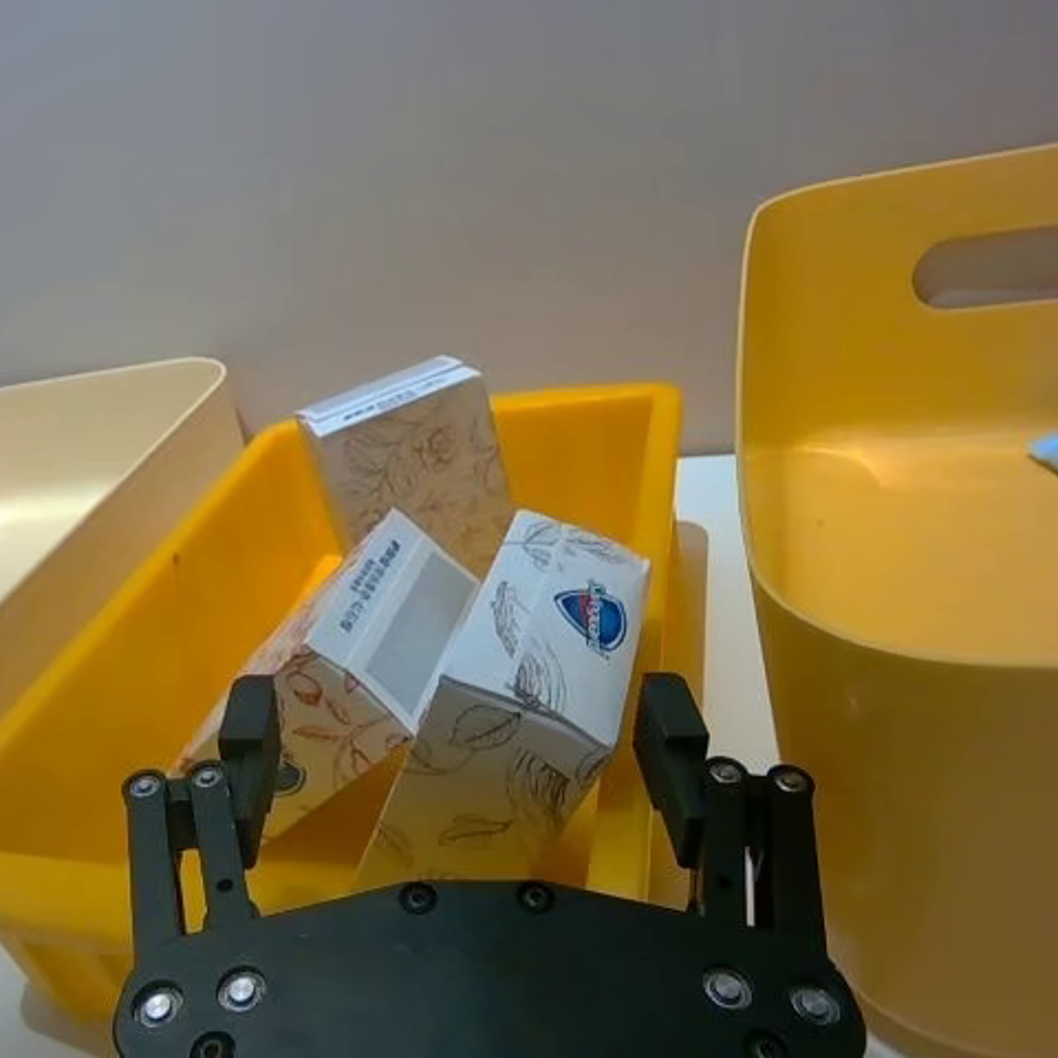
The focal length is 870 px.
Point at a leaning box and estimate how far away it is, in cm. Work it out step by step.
Position in the image: (525, 671)
Edge pixels: (435, 691), (608, 759)
Span in pixels = √((608 − 435)² + (759 − 691)²) = 186 px
Real span ≈ 3.3 cm
Distance from the camera = focal length × real span ÷ span in pixels = 870 × 3.3 ÷ 186 = 15.4 cm
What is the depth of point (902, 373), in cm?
36.4
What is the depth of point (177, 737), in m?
0.302
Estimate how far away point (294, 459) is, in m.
0.383
